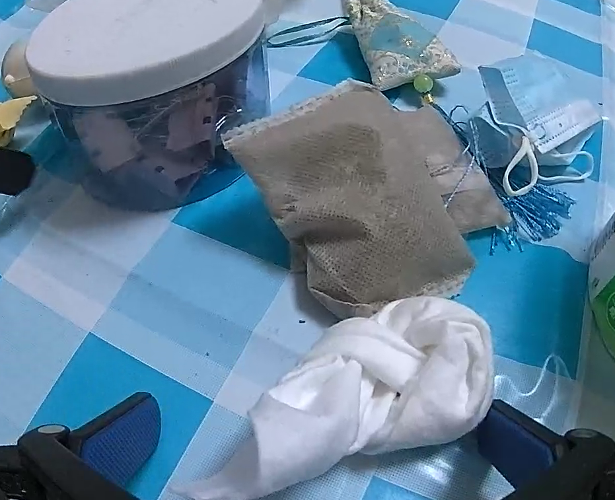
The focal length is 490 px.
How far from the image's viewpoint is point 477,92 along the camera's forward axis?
0.821 ft

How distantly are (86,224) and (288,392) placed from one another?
0.424 ft

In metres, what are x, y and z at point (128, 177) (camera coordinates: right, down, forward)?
(-0.072, -0.030, 0.187)

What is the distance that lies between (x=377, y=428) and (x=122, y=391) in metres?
0.089

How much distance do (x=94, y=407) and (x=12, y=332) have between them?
0.167ft

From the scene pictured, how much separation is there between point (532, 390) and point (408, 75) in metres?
0.162

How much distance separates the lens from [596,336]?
6.45 inches

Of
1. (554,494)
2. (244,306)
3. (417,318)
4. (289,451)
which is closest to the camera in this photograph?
(554,494)

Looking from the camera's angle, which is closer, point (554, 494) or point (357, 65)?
point (554, 494)

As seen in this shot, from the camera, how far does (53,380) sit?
0.156 m

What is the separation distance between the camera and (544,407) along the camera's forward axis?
14.9 centimetres

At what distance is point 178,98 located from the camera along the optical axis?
16.1 cm

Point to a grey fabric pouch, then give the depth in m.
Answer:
(361, 195), 0.161 m

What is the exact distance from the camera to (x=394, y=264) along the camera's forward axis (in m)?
0.160

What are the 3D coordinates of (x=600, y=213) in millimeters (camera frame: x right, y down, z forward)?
(136, -19, 200)

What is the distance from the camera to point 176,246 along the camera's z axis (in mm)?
190

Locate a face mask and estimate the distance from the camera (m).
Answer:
[536,126], 0.191 m

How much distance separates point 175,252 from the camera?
7.39 inches

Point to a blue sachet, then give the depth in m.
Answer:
(399, 40), 0.239 m

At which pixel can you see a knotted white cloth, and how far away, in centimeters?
[384,397], 12.2 centimeters

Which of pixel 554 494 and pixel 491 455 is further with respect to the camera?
pixel 491 455
